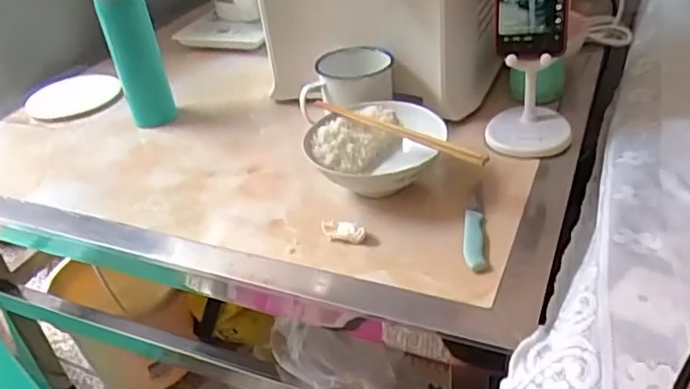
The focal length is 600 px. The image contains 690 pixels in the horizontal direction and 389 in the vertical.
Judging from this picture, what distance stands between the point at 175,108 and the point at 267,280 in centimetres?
38.1

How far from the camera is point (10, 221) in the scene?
703 millimetres

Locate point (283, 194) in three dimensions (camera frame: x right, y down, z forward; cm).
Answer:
(-7.0, -0.1, 68.0)

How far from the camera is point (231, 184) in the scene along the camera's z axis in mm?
711

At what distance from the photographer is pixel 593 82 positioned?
0.924 metres

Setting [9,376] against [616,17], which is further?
[616,17]

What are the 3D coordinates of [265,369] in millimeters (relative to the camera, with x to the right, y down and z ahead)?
(-100, 220, 759)

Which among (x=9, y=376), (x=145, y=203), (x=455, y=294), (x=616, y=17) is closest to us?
(x=455, y=294)

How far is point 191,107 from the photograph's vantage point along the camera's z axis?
878 mm

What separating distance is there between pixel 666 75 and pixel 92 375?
3.526ft

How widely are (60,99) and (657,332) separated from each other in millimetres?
861

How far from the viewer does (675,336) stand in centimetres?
42.8

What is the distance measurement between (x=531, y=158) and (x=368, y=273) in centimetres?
25.3

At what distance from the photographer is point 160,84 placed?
815 mm

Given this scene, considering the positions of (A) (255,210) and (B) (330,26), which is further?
(B) (330,26)

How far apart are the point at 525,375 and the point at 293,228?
282 millimetres

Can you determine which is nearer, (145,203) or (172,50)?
(145,203)

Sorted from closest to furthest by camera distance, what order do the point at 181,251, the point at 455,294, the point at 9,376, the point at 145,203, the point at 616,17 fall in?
the point at 455,294
the point at 181,251
the point at 145,203
the point at 9,376
the point at 616,17

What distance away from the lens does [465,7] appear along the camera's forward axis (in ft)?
2.458

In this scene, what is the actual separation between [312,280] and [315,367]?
17.7cm

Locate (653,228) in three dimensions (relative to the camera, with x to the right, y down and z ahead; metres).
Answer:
(0.278, 0.030, 0.542)

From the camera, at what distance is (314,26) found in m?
0.748

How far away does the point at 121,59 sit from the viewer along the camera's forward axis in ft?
2.566
